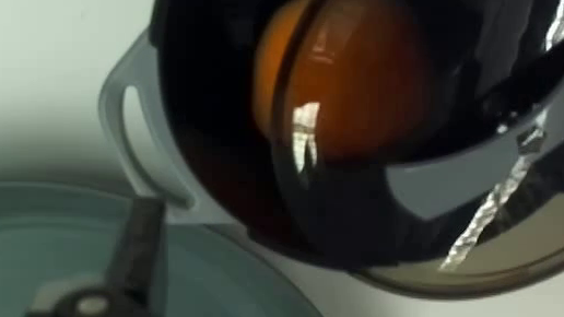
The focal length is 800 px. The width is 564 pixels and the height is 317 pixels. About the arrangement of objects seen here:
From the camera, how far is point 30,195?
10.71 inches

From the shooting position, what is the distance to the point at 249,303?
0.971 ft

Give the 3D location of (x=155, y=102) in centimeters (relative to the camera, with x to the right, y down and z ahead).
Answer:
(-3.3, -1.5, 20.9)

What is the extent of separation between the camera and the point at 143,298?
12.5cm

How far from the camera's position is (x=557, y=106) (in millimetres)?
194

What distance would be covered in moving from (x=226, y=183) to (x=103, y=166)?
86 mm

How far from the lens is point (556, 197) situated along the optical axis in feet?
0.67

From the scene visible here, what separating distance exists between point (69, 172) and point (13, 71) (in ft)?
0.14

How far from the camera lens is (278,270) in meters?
0.29

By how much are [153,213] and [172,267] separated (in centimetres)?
15.4

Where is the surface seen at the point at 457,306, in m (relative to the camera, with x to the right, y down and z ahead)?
(0.067, 0.057, 0.317)

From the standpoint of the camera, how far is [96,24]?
27.1cm

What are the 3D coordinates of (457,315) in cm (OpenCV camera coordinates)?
(6.7, 6.0, 31.9)

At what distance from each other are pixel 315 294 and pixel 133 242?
7.20 inches

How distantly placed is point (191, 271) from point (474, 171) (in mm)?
129

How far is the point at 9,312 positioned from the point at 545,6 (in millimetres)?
230

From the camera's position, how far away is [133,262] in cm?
12.9

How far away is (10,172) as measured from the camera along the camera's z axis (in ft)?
0.97
